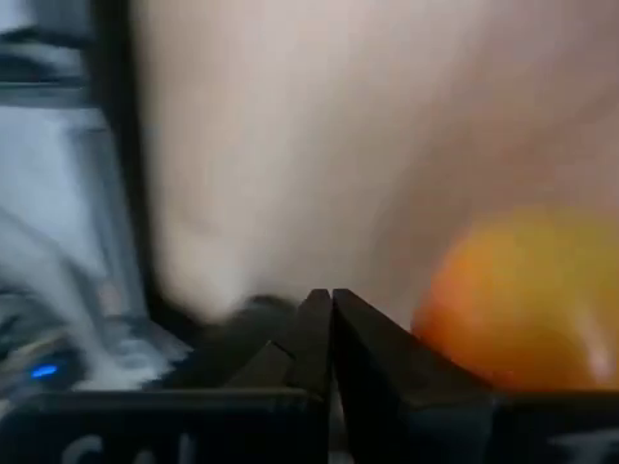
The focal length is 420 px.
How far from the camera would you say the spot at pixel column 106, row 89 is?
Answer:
It's about 13.7 cm away.
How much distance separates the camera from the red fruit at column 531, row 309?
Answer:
Maybe 11.6 cm.
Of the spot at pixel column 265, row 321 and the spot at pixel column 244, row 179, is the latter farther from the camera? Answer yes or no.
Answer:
no
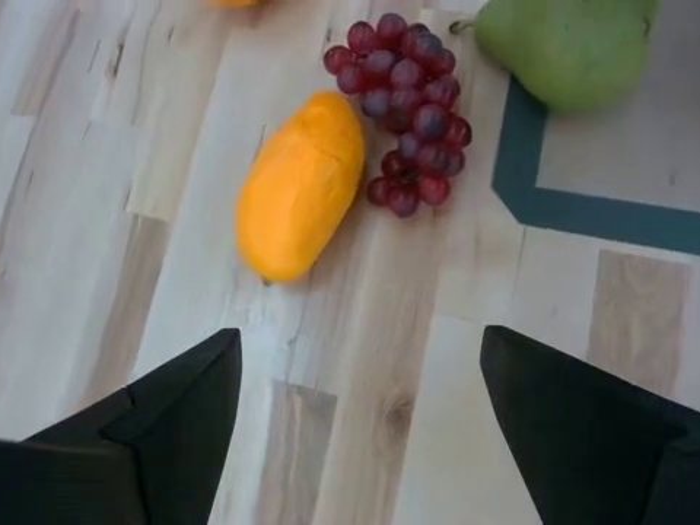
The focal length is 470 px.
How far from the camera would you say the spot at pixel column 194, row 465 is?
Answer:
It's about 7.6 cm away.
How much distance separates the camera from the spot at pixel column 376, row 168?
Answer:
Maybe 30.3 cm.
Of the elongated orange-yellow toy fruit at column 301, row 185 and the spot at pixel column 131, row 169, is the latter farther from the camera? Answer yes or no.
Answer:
yes
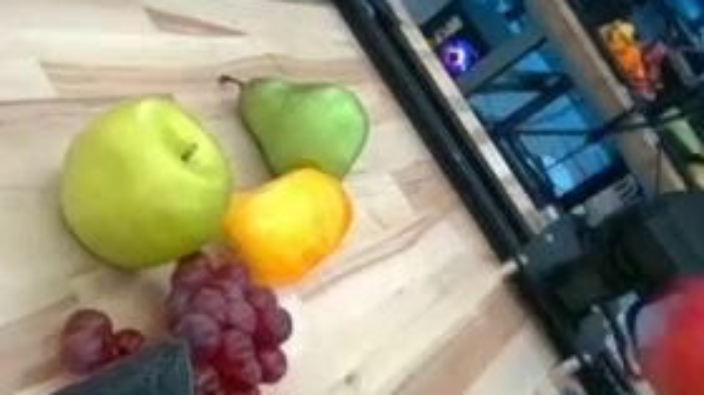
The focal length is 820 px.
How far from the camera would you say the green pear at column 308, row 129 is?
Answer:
It's about 52.1 cm away.
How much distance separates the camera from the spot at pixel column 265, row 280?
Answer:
Maybe 44.6 cm.
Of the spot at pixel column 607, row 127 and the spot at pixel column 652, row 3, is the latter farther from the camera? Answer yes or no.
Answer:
yes
